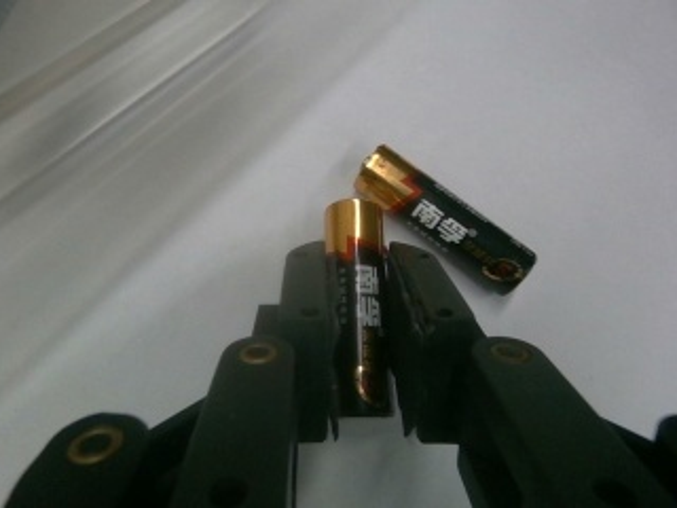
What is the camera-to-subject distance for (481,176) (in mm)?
142

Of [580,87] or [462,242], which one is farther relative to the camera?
[580,87]

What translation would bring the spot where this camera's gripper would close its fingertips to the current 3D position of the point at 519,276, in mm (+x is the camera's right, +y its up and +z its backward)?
(41, 2, -2)

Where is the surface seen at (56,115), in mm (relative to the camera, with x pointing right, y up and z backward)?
(-77, 38, -120)

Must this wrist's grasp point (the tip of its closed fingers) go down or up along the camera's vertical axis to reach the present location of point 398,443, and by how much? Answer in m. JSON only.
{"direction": "down", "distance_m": 0.038}

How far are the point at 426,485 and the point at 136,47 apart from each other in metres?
0.14

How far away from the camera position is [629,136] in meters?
0.16

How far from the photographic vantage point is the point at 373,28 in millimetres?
154

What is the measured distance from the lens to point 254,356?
2.71 inches

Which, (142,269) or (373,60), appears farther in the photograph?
(373,60)

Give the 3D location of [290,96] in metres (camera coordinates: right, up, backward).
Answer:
(-0.015, 0.048, -0.138)

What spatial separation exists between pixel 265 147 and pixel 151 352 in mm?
64

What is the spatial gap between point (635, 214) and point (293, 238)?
109 mm

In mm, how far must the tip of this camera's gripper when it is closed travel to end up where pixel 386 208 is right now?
23

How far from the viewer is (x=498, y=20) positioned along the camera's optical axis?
6.60 inches

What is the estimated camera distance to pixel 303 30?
0.486ft

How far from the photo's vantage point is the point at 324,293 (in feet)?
0.26

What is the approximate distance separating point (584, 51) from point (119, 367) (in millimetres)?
184

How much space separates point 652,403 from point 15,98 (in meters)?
0.19

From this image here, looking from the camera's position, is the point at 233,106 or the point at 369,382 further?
the point at 233,106

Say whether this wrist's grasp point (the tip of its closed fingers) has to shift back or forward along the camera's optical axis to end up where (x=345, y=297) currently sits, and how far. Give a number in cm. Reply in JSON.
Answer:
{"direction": "back", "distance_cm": 2.2}

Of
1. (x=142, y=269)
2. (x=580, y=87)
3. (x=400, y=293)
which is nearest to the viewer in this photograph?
(x=400, y=293)

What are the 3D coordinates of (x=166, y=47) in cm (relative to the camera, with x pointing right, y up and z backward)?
(-5.2, 6.2, -13.5)

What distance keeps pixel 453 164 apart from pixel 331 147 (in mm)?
38

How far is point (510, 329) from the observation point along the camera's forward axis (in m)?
0.13

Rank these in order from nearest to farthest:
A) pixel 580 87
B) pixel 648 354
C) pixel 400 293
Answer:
pixel 400 293 → pixel 648 354 → pixel 580 87

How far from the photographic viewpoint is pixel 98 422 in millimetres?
60
